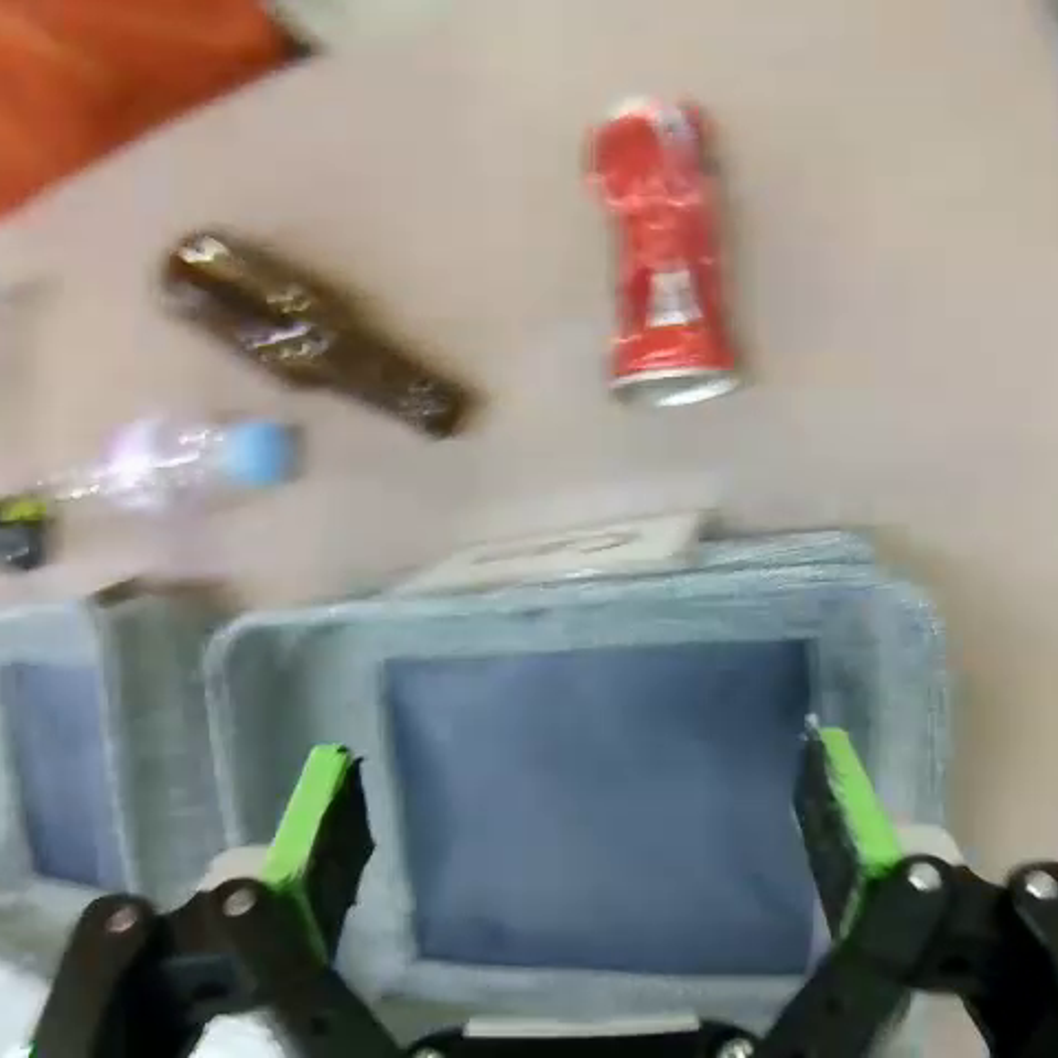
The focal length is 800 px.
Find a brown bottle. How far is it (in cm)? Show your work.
Position in the image: (228, 285)
Endpoints: (288, 381), (343, 298)
Span in pixels = sqrt((343 - 288)^2 + (381 - 298)^2) = 100 px
Physical span ≈ 4.8 cm
Depth = focal length * physical span / span in pixels = 800 * 4.8 / 100 = 38.4 cm
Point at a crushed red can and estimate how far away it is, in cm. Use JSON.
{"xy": [649, 166], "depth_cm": 30.2}
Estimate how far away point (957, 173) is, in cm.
29.4
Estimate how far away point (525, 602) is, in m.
0.27
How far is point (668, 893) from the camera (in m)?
0.34
